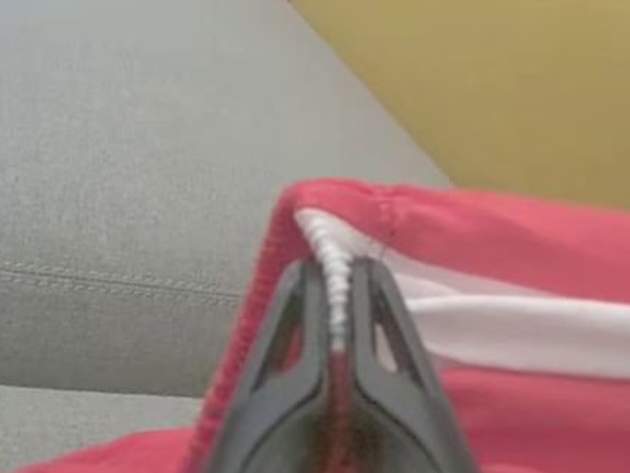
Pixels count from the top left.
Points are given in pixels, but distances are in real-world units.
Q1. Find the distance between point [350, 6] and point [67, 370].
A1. Approximately 911 millimeters.

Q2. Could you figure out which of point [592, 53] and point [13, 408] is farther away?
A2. Point [592, 53].

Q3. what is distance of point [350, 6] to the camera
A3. Approximately 1168 millimeters.

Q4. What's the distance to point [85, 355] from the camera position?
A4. Approximately 408 millimeters.

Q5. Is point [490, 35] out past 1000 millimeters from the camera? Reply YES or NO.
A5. NO.

